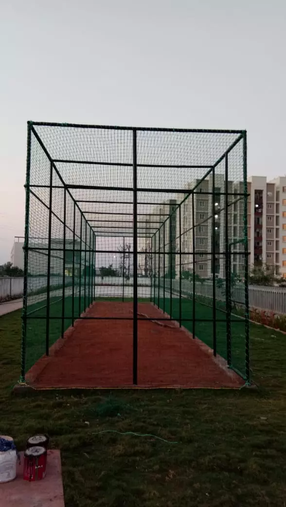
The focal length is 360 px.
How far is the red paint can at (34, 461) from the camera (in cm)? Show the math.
Endpoints: (35, 446), (34, 481)
Physical size ≈ 25.1 cm
Size in the image = √((35 − 34)² + (481 − 446)²) = 35 px
Distance = focal length × physical size ÷ size in the image = 360 × 25.1 ÷ 35 = 258.2 cm
